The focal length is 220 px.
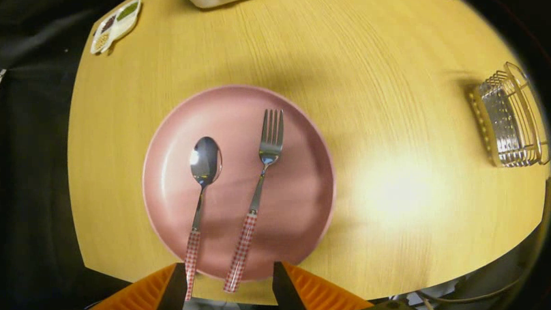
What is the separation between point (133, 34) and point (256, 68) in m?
0.313

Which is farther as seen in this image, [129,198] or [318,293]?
[129,198]

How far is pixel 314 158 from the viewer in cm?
20.5

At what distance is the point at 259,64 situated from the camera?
0.796ft

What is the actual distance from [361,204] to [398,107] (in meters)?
0.117

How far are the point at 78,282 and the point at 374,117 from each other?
1.028 m

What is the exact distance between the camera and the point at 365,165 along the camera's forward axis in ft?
0.667

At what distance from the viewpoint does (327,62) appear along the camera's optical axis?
22.4 cm

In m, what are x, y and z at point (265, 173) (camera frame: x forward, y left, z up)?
(0.217, 0.009, -0.021)

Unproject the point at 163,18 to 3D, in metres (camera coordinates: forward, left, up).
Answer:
(0.308, 0.186, 0.309)

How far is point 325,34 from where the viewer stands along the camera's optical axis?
8.97 inches

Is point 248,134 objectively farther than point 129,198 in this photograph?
No

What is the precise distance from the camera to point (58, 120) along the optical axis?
57.3 cm

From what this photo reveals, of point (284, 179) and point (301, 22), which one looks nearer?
point (284, 179)

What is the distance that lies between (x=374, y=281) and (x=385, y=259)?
0.031 meters

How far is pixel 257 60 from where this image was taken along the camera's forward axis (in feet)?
0.801

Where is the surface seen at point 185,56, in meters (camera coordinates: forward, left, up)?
(0.273, 0.118, 0.166)

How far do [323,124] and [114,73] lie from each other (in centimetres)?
38.2

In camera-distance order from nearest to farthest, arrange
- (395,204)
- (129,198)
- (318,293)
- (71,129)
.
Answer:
(318,293)
(395,204)
(129,198)
(71,129)

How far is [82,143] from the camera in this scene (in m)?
0.317

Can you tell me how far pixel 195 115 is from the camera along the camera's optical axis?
236 millimetres

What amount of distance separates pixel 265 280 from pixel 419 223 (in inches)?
7.14

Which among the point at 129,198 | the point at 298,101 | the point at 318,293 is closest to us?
the point at 318,293
